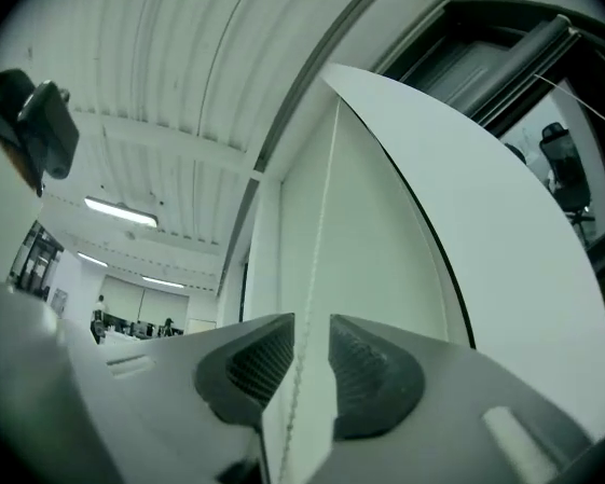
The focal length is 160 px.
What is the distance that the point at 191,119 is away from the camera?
3.090ft

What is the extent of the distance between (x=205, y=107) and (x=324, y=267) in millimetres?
1384

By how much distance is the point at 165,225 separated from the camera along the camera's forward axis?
204.6 centimetres

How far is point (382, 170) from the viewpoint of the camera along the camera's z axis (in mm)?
333

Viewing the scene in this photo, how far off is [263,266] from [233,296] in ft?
5.41

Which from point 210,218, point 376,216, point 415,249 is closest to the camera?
point 415,249

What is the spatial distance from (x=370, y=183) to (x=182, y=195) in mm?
2009

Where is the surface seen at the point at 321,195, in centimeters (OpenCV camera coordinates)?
(7.1, -17.3, 58.8)

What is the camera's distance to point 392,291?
25.8cm

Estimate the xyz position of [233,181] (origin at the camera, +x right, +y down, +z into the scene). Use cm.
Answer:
(-69.2, -59.5, 150.3)

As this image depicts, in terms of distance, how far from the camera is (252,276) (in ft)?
2.65

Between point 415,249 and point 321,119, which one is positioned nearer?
point 415,249

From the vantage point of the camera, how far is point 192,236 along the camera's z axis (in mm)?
2320

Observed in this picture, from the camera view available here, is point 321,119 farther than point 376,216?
Yes

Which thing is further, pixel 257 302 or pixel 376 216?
pixel 257 302

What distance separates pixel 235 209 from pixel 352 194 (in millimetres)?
1457

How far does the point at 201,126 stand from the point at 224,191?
700 millimetres

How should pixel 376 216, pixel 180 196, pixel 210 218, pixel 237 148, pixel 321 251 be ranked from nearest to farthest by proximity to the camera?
pixel 376 216, pixel 321 251, pixel 237 148, pixel 180 196, pixel 210 218

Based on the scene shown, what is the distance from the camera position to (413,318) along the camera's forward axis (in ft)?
0.69

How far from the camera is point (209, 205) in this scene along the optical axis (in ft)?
5.83

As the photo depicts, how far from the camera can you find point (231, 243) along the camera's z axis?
6.924ft

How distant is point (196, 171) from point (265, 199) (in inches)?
36.80

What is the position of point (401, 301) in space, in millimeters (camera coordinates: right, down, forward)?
(165, 101, 236)
